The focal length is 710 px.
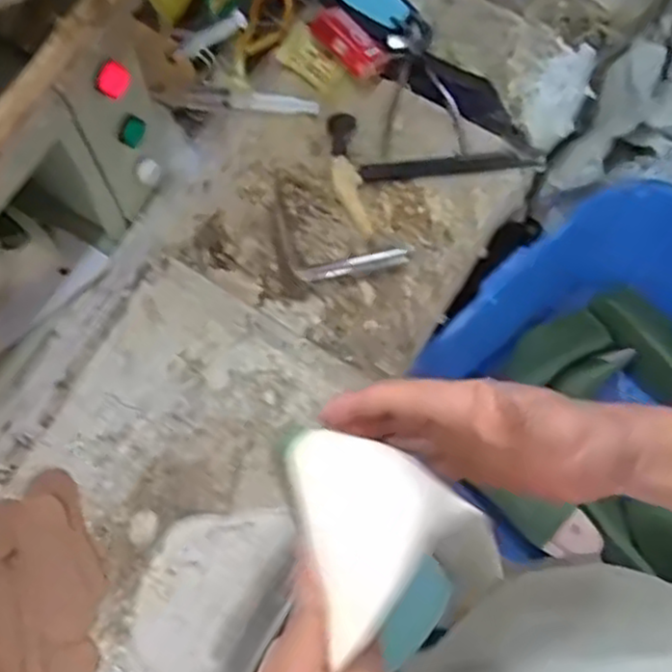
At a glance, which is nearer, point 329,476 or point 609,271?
point 329,476

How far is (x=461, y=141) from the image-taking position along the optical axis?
2.690ft

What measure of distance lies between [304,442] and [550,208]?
28.82 inches

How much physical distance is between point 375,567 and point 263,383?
439 millimetres

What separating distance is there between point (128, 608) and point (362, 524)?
0.448m

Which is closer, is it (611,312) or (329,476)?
(329,476)

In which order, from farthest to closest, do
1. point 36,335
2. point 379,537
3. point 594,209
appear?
point 594,209, point 36,335, point 379,537

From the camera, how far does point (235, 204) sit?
2.591 ft

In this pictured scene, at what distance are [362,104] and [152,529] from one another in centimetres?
52.7

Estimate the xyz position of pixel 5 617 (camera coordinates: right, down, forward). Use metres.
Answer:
(-0.312, 0.266, 0.637)

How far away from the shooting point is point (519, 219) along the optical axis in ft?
2.946

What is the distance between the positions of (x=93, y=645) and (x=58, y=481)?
6.33 inches

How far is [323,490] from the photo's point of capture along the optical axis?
1.027ft

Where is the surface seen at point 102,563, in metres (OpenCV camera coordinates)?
(-0.227, 0.222, 0.667)

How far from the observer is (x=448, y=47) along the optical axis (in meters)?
0.851

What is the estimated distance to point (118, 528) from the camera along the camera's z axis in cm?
68.0

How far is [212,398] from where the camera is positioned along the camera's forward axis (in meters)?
0.720

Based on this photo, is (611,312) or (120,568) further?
(611,312)

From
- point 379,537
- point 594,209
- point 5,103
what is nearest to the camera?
point 379,537

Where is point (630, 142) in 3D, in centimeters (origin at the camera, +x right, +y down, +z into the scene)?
(39.0, -25.7, 99.5)

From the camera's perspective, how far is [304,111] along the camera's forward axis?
0.806m

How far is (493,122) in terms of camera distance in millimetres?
822

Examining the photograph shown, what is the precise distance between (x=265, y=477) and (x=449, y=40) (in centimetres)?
54.8
